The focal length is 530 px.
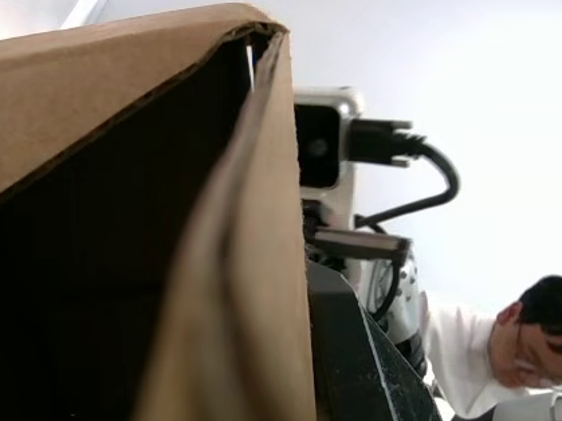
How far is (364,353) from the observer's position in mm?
68

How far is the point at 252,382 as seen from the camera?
0.179 ft

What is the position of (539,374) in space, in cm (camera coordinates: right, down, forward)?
(47.8, 30.5, 100.6)

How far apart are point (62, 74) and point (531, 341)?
3.589 ft

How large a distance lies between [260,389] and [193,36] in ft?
0.133

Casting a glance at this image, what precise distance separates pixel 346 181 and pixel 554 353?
926mm

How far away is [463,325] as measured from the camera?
1.016 m

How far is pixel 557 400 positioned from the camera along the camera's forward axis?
1.193ft

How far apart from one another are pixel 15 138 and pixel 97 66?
12 mm

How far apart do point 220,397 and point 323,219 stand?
0.195 m

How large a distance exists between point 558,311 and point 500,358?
13.3cm

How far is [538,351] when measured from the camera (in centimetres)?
100.3

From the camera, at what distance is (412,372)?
70 millimetres

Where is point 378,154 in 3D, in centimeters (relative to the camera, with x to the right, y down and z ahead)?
(4.4, -2.5, 24.6)

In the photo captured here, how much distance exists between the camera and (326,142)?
24.6 cm

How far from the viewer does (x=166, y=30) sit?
0.202ft

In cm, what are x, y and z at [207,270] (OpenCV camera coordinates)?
(-0.9, 0.7, 6.2)

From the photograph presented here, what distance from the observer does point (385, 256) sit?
0.226 m
